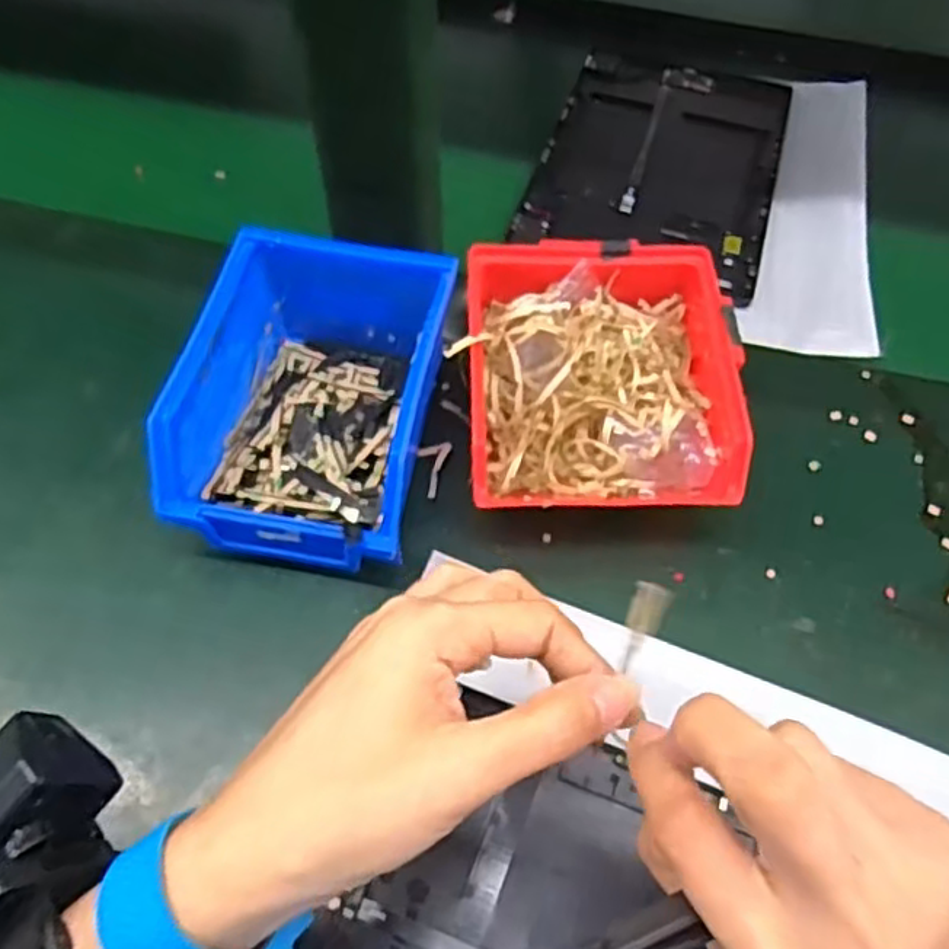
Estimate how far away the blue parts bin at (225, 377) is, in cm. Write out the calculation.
Edges: (323, 238), (260, 558)
Actual span ≈ 15.7 cm
Apparent span = sqrt((323 - 260)^2 + (558 - 238)^2) = 326 px
Focal length ≈ 840 px
Distance = focal length * actual span / apparent span = 840 * 15.7 / 326 = 40.5 cm
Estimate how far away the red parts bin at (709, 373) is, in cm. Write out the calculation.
Edges: (468, 379), (742, 379)
Actual span ≈ 13.4 cm
Apparent span = 742 - 468 = 274 px
Distance = focal length * actual span / apparent span = 840 * 13.4 / 274 = 41.1 cm
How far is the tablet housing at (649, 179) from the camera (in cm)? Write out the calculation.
Edges: (547, 141), (771, 204)
Actual span ≈ 15.9 cm
Apparent span = sqrt((771 - 547)^2 + (204 - 141)^2) = 233 px
Distance = focal length * actual span / apparent span = 840 * 15.9 / 233 = 57.3 cm
